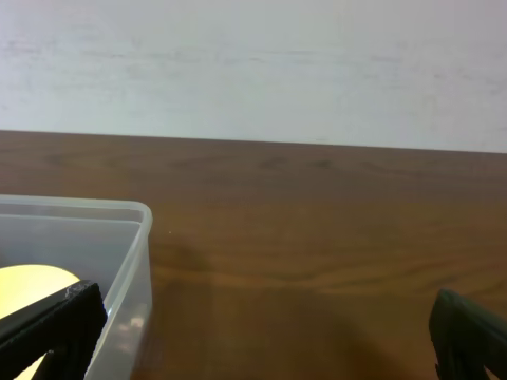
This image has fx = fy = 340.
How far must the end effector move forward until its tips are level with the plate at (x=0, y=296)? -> 10.1 cm
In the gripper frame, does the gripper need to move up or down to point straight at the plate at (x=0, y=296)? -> down
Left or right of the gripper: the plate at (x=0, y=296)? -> left
